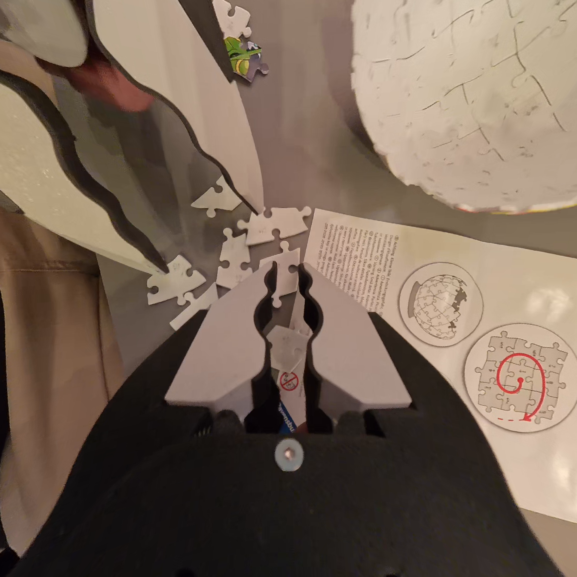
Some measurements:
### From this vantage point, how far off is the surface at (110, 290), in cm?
It's roughly 16.3 cm from the lens.

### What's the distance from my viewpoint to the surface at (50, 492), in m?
Looks like 0.165 m.

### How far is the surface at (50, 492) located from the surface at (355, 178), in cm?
Estimated: 29.4 cm.

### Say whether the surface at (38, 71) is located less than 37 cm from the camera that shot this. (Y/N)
Y

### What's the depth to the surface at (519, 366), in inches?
I'd say 5.7 in.

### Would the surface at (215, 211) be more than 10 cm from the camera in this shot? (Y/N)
Y

